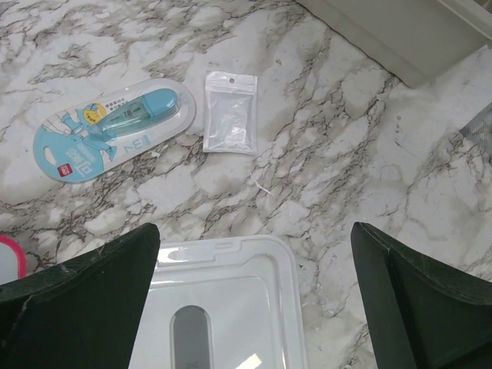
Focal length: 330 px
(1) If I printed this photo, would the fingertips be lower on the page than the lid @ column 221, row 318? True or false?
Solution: false
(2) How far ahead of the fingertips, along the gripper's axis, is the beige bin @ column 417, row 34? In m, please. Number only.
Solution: 0.265
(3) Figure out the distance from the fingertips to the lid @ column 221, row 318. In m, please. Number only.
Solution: 0.202
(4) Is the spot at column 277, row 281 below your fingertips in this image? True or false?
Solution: true
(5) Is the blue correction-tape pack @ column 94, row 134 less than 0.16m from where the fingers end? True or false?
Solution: false
